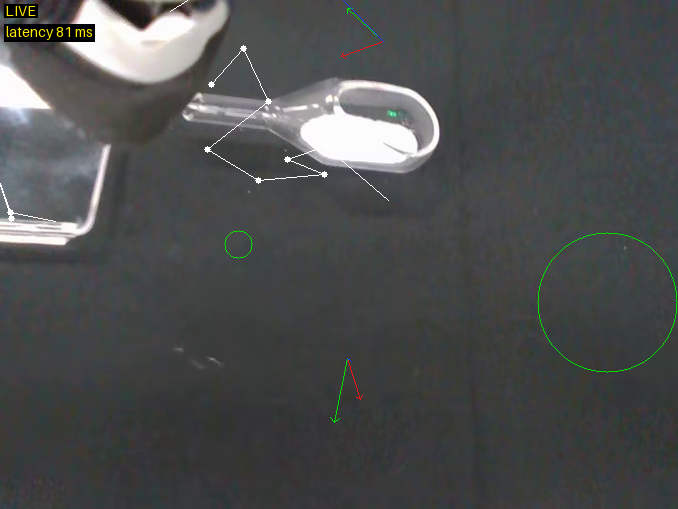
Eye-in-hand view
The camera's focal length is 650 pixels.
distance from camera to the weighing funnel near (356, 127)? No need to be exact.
Roughly 28 centimeters

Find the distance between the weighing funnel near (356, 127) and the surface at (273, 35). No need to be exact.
Roughly 7 centimeters

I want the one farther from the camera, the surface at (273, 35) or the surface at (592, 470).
The surface at (273, 35)

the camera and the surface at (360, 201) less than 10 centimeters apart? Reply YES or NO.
NO

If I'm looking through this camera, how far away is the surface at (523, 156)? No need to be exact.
Roughly 29 centimeters

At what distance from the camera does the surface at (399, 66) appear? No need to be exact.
Roughly 31 centimeters

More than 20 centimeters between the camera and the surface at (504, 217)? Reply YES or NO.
YES

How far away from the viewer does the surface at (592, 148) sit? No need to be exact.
Roughly 29 centimeters

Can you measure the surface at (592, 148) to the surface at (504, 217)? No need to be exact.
Roughly 6 centimeters

